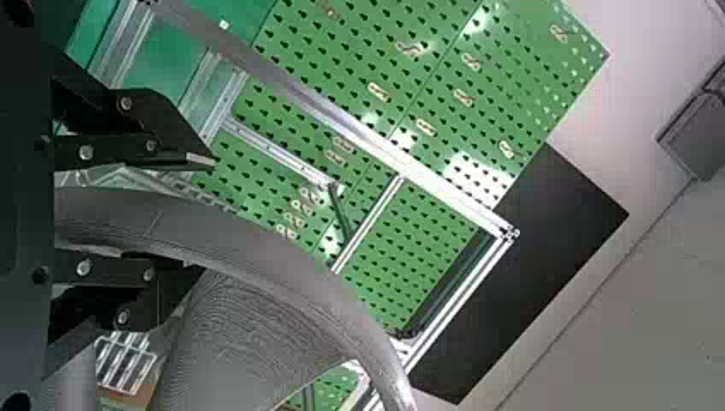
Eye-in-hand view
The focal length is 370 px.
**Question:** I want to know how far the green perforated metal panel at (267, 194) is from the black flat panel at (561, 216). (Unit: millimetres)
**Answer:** 1203 mm.

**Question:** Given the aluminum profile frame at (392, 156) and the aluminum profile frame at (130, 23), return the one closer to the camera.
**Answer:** The aluminum profile frame at (130, 23).

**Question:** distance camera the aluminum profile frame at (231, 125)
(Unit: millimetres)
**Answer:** 1089 mm.

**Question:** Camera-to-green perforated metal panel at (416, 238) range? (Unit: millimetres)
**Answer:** 1372 mm.

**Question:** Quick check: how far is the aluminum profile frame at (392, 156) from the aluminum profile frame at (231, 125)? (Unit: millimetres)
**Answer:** 851 mm.

